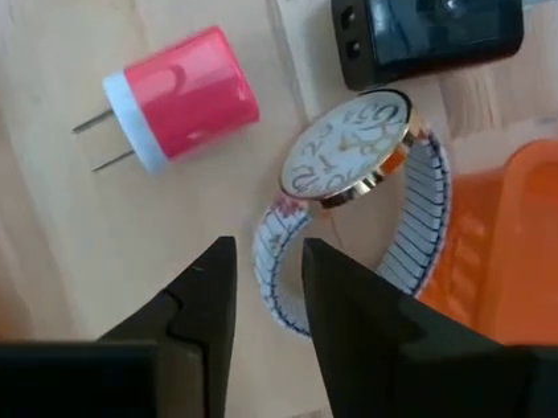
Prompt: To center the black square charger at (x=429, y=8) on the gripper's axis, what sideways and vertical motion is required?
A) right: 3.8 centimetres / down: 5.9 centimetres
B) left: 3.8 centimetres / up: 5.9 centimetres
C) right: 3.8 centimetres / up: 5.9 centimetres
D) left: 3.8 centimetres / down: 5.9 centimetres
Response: C

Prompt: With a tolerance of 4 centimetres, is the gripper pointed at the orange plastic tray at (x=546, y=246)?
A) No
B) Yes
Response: A

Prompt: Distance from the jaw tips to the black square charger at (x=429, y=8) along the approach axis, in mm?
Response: 15 millimetres

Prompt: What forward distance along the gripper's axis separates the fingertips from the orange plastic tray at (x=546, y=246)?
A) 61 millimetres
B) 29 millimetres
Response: B

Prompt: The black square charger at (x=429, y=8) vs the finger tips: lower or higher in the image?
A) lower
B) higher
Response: B

